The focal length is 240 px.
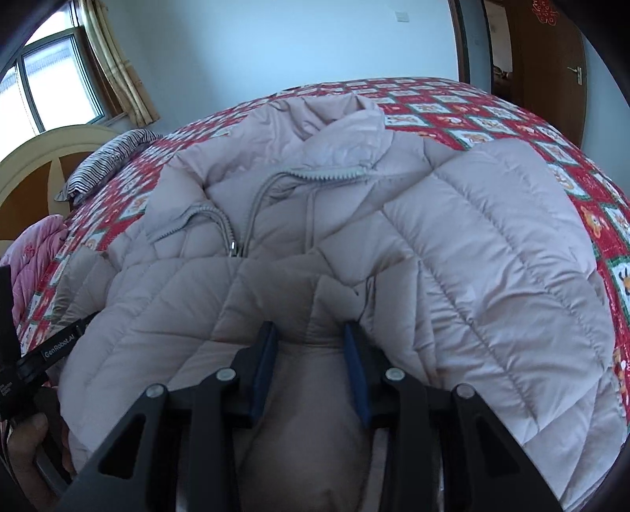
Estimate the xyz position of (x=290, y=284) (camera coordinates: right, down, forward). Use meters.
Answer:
(-0.009, 0.008, 0.127)

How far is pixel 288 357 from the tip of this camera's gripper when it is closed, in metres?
0.02

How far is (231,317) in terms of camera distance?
12.3 cm

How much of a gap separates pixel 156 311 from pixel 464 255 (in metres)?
0.19

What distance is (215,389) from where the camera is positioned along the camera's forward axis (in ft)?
0.21

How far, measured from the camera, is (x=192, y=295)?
135mm

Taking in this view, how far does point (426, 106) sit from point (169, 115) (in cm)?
204.2

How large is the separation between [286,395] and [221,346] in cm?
4.3

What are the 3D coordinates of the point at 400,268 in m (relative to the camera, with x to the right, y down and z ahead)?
(0.047, 0.000, 0.117)

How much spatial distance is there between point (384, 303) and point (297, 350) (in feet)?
0.15

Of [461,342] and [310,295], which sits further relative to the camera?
[310,295]

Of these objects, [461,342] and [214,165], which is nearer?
[461,342]

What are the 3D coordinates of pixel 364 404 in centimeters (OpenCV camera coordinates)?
(1.8, 4.5, 6.9)

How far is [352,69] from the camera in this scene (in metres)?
1.31

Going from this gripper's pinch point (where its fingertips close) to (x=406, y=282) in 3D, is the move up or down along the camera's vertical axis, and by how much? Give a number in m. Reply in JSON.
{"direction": "up", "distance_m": 0.030}

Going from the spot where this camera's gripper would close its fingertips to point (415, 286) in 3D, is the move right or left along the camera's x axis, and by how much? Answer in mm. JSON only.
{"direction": "right", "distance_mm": 50}

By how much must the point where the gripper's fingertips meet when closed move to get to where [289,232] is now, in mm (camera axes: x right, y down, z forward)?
(-14, -61, 34)

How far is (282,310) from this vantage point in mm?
121

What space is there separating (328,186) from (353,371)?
14.5 centimetres

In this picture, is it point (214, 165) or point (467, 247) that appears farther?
point (214, 165)

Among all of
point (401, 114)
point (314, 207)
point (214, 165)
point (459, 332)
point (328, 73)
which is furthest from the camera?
point (328, 73)

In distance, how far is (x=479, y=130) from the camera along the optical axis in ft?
0.88

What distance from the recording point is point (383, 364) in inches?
3.12

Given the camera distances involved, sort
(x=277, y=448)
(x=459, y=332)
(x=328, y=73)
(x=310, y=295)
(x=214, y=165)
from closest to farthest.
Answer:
(x=277, y=448), (x=459, y=332), (x=310, y=295), (x=214, y=165), (x=328, y=73)

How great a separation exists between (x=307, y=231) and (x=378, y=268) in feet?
0.19

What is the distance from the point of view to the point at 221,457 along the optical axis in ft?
0.13

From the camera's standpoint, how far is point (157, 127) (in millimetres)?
1435
